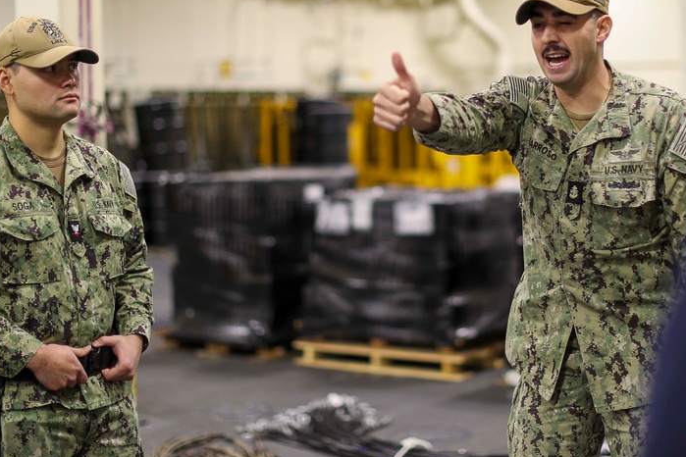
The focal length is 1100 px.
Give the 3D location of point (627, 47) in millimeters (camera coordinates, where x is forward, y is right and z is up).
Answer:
(20776, 5418, 3450)

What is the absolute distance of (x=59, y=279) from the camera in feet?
11.1

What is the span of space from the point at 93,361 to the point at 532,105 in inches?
63.4

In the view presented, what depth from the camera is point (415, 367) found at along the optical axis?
9.02m

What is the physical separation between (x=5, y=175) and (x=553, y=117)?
171 cm

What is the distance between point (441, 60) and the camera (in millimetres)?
22505

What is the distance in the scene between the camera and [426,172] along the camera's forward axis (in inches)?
666

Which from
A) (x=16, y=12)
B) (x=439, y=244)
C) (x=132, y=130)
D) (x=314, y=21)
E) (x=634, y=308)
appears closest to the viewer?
(x=634, y=308)

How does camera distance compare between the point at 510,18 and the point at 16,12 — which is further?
the point at 510,18

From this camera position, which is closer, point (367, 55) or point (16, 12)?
point (16, 12)

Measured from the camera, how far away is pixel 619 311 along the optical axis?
11.0 ft

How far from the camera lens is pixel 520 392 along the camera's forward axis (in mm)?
3485

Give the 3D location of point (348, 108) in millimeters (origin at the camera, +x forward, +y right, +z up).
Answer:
(16793, 91, 1827)

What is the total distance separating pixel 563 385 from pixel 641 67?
59.6ft

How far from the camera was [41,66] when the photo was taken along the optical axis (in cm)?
343

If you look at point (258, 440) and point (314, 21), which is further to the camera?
point (314, 21)

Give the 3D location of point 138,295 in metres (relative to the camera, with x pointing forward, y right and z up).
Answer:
(3.62, -0.66, -0.22)

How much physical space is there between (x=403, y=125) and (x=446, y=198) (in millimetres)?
5508

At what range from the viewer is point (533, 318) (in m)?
3.51

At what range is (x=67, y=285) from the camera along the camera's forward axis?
11.2 ft

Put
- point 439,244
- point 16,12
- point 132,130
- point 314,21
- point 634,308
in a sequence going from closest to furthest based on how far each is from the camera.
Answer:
point 634,308 < point 16,12 < point 439,244 < point 132,130 < point 314,21

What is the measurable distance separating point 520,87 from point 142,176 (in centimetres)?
1247

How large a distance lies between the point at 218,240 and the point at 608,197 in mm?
6504
